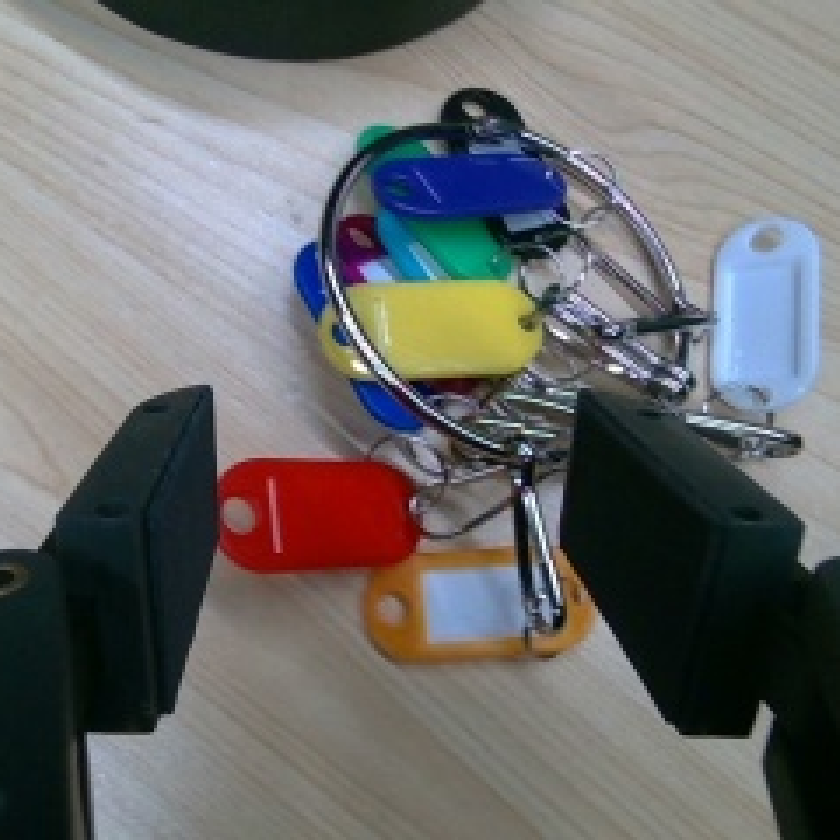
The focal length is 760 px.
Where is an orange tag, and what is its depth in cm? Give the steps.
Pixel: (477, 607)
Edges: (474, 552), (480, 660)
Apparent span = √((480 − 474)² + (660 − 552)²) = 108 px
Actual span ≈ 2.2 cm
Depth = focal length × actual span / apparent span = 760 × 2.2 / 108 = 15.5 cm
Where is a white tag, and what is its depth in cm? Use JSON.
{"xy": [764, 306], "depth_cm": 17.4}
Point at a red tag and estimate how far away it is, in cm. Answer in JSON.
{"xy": [320, 512], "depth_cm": 14.7}
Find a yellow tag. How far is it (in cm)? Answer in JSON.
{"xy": [439, 327], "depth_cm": 15.8}
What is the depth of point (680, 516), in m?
0.08
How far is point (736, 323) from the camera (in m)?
0.18
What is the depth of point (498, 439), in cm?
14.9
